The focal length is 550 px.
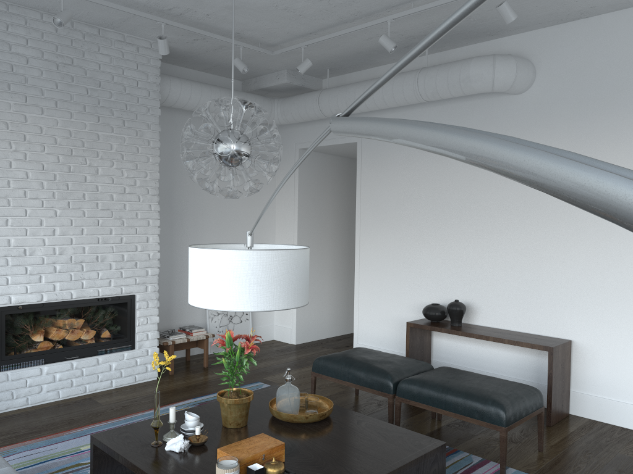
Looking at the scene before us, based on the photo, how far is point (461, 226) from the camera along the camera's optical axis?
521cm

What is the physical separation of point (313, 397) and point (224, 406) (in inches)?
22.4

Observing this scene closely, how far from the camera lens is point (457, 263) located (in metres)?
5.24

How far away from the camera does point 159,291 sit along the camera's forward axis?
5.93m

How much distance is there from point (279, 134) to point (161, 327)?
12.1 feet

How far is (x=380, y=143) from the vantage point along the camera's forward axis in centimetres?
587

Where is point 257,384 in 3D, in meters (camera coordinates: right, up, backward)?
(-0.55, -1.39, -5.13)

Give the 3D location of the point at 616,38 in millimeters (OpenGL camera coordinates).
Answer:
(2326, 1540, -4248)

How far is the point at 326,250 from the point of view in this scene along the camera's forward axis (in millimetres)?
7185

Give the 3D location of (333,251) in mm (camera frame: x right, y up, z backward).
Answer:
(226, -193, -7287)

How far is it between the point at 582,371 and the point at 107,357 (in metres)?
4.06

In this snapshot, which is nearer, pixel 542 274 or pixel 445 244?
pixel 542 274

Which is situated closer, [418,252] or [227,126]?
[227,126]

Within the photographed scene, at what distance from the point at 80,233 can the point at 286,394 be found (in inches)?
102

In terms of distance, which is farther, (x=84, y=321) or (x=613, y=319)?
(x=84, y=321)

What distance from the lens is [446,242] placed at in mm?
5326

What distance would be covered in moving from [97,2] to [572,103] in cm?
379

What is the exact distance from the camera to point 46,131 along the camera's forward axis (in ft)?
14.7

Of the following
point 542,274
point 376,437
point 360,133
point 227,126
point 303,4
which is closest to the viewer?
point 360,133

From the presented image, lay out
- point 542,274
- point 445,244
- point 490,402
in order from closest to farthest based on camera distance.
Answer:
1. point 490,402
2. point 542,274
3. point 445,244

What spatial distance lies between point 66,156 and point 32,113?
16.4 inches

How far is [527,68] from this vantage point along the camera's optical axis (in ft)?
15.1

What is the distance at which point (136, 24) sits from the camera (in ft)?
15.5
